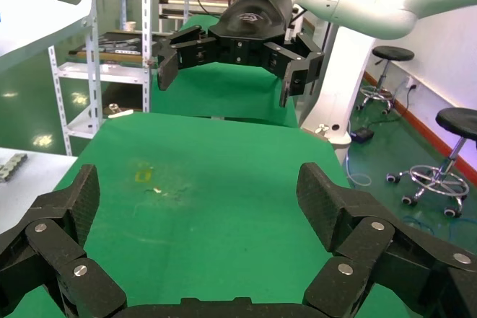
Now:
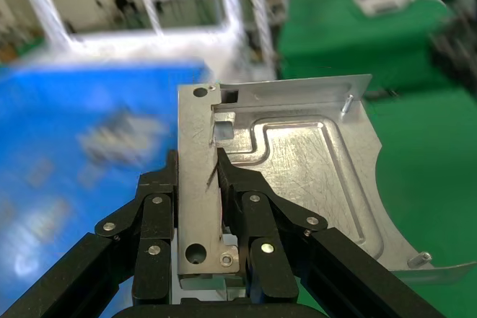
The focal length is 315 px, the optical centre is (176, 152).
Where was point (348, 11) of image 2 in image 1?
hidden
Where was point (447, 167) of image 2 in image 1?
[219, 178]
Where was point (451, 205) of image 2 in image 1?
[206, 207]
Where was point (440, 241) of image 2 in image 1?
[184, 233]
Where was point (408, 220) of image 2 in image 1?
[170, 214]
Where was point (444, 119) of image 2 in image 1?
[235, 142]
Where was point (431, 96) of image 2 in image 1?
[235, 123]
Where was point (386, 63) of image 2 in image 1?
[229, 94]
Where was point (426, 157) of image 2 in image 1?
[208, 168]
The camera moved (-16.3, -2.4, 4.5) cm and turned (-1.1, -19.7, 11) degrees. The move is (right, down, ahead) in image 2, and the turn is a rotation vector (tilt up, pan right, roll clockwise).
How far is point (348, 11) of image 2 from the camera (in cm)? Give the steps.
In image 1: hidden, so can't triangulate
Depth ≈ 137.3 cm
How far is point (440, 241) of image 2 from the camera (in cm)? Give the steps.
In image 1: (184, 233)
Lens distortion: small
Without the rotation = (184, 233) rotated by (1.1, 19.7, -11) degrees = (313, 219)
Parallax in x = 313 - 440 = -127 px
Pixels from centre = 313 - 176 = 137 px
Depth = (focal length * move right - pixels from centre * move ahead) / parallax = (315 * (-16.3) - 137 * 4.5) / (-127) = (-5134.5 - 616.5) / (-127) = -5751 / (-127) = 45.3 cm
